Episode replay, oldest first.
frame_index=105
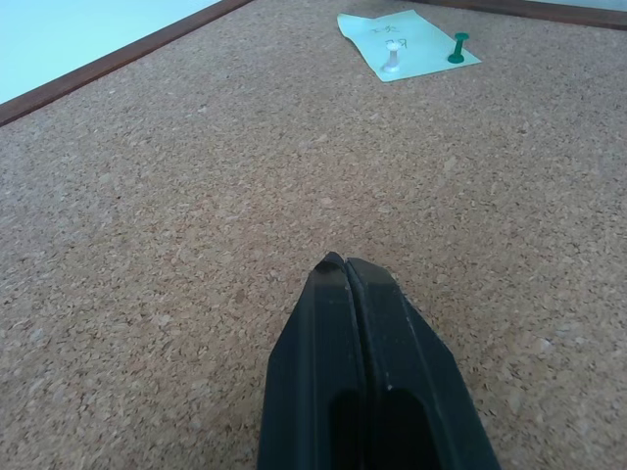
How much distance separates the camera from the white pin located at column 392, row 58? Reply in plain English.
The white pin located at column 392, row 58 sits about 184 millimeters away.

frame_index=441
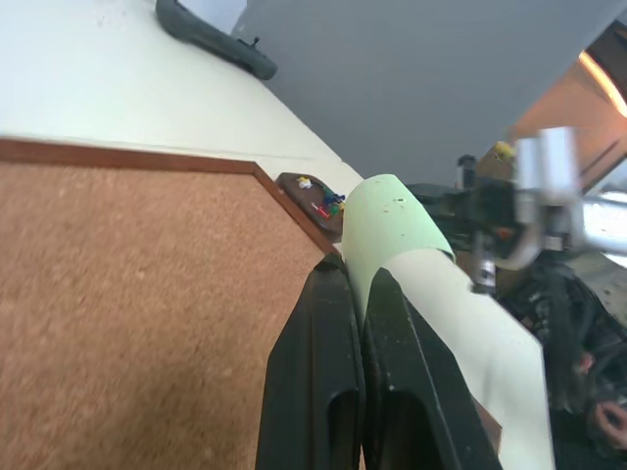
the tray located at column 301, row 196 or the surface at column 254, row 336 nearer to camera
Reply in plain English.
The surface at column 254, row 336, by the look of it.

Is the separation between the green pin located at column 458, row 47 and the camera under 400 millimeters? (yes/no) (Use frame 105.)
Yes.

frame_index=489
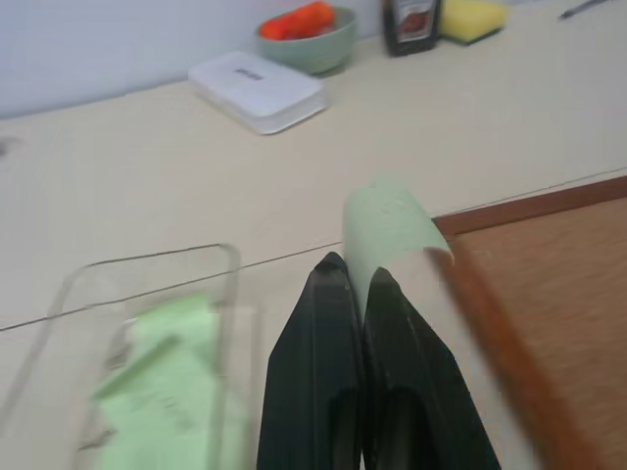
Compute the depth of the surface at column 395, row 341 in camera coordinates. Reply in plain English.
Approximately 66 millimeters.

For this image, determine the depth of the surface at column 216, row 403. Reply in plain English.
192 millimeters or so.

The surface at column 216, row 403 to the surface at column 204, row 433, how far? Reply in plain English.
They're about 14 millimeters apart.

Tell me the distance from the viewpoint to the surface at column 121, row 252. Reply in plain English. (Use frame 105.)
Close to 121 millimeters.

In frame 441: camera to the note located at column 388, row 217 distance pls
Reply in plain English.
Somewhere near 101 millimeters.

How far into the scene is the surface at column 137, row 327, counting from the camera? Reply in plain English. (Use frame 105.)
103 millimeters, roughly.

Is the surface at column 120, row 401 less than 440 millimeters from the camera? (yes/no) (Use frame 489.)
Yes.

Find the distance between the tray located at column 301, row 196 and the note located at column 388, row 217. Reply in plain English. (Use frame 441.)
Straight line: 278 millimeters.

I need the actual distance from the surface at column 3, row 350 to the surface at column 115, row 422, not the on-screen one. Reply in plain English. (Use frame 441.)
The distance is about 43 millimeters.

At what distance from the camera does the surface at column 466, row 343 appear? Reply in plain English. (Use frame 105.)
The depth is 93 millimeters.

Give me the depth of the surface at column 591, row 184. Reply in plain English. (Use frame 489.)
It's about 283 millimeters away.

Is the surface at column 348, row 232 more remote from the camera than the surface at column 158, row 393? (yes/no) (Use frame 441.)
No.

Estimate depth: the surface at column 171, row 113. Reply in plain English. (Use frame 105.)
Maybe 174 millimeters.

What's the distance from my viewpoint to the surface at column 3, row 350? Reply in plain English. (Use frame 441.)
124 millimeters from the camera.

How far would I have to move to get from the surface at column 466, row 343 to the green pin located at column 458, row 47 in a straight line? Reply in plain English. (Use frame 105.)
About 150 millimeters apart.

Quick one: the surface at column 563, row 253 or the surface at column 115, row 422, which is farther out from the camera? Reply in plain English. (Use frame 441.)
Probably the surface at column 563, row 253.

